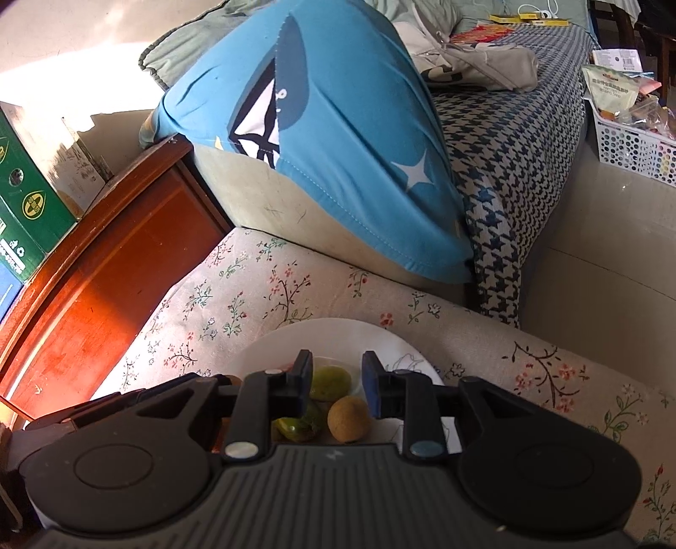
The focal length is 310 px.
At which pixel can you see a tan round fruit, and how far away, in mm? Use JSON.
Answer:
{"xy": [350, 417], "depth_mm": 163}

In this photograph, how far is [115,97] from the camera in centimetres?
50.6

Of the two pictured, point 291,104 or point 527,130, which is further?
point 527,130

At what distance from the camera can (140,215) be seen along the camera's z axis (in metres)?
0.34

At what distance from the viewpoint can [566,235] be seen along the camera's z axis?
1.857ft

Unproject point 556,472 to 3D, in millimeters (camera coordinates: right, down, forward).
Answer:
(43, 36, 41)

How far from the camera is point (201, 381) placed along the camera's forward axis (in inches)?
3.40

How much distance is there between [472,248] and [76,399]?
536 millimetres

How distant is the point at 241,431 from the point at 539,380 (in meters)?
0.17

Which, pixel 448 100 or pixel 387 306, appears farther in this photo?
pixel 448 100

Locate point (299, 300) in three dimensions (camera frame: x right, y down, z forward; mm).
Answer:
(-29, 15, 274)

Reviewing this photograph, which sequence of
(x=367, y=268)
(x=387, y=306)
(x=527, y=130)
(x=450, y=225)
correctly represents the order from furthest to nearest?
(x=527, y=130)
(x=367, y=268)
(x=387, y=306)
(x=450, y=225)

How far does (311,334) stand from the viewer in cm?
23.1

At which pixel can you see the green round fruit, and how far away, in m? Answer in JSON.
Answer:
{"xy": [331, 381], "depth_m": 0.188}

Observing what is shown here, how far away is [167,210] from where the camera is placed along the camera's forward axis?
14.16 inches

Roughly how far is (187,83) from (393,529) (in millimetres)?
323

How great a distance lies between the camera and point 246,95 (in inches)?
7.20

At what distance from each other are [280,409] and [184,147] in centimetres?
36.3

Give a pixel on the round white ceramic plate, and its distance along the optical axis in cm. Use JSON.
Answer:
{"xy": [338, 332], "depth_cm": 22.2}

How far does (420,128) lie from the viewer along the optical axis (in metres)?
0.16
